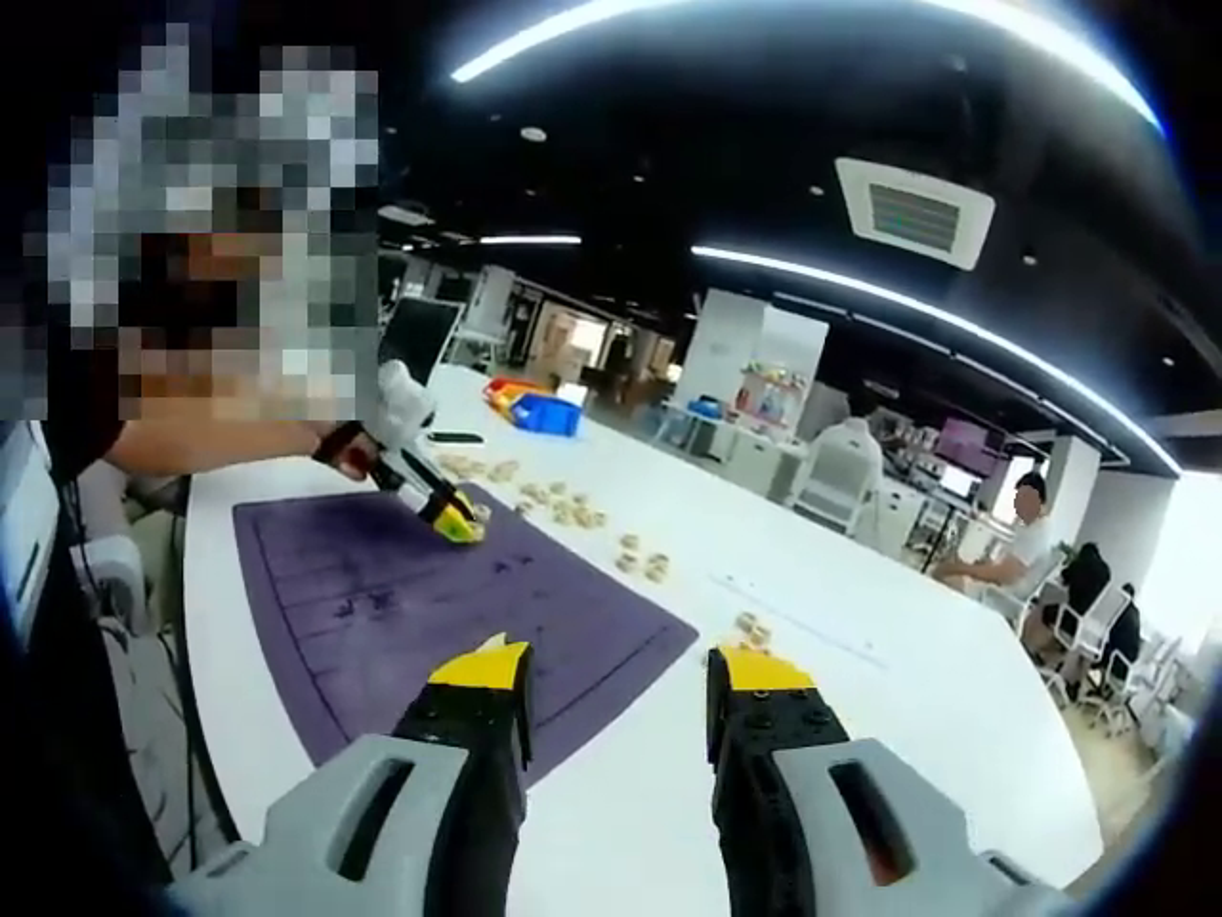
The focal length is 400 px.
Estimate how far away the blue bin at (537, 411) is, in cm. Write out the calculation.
True size ≈ 17.7 cm
Edges: (512, 408), (578, 419)
Size in pixels = sqrt((578 - 512)^2 + (419 - 408)^2) = 67 px
Distance = focal length * true size / size in pixels = 400 * 17.7 / 67 = 105.7 cm
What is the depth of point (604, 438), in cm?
119.1
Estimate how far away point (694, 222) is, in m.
3.365
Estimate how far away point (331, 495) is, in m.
0.394
